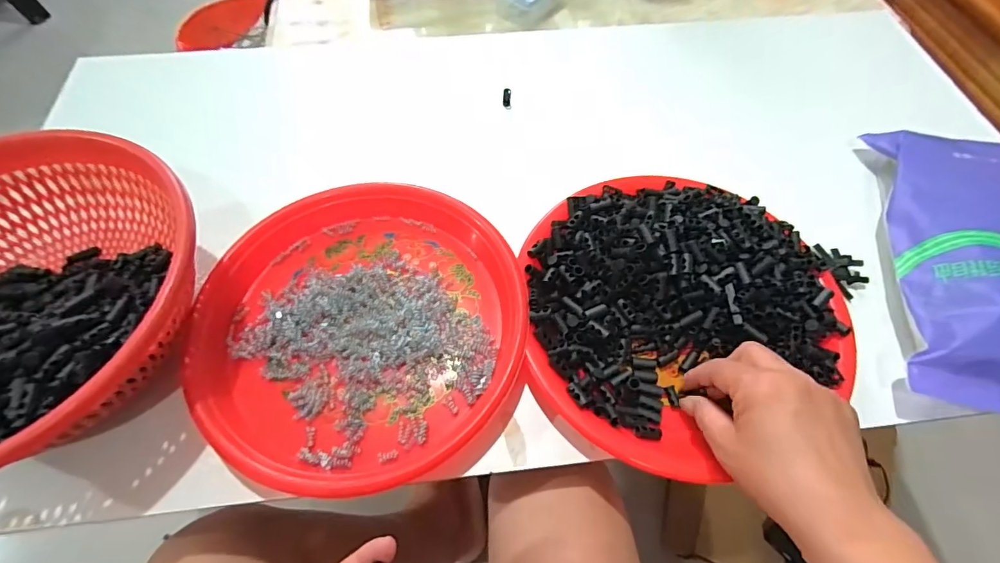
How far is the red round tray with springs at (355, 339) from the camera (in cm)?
37.0
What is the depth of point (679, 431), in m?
0.350
